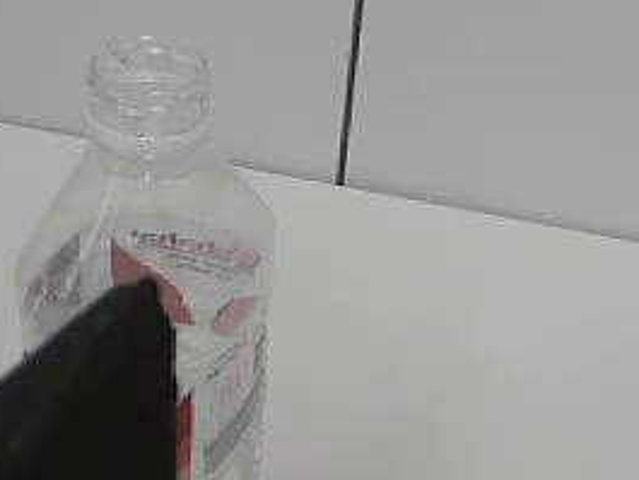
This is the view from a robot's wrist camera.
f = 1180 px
Can you tell how far the bottle at (203, 300) is from the camera?
12.6in

quick check: point (78, 377) or point (514, 100) closer to cam?
Point (78, 377)

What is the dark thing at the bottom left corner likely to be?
a black gripper finger

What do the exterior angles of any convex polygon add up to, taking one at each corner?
They always add up to 360 degrees.

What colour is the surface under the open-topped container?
white

Depth of point (321, 59) from the viewer?
23.1in

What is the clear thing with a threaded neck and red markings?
a plastic bottle

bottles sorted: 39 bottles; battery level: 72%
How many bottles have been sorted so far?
39 bottles

What's the camera depth reading for point (625, 71)?
21.8in

